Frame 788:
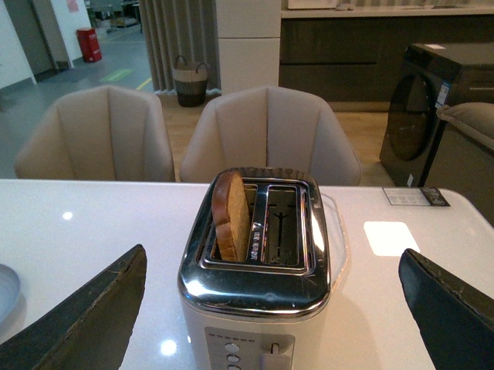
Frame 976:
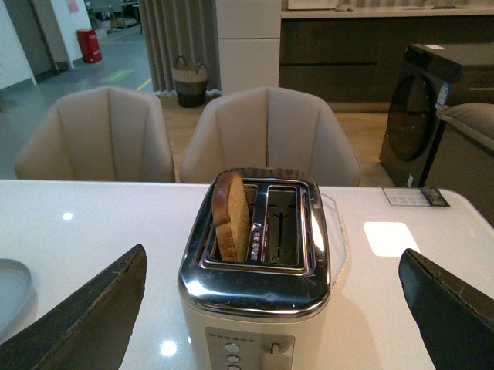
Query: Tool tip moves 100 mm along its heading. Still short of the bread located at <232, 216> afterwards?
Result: yes
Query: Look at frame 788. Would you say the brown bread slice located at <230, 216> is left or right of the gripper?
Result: left
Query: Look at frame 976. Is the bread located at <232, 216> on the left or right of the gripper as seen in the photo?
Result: left
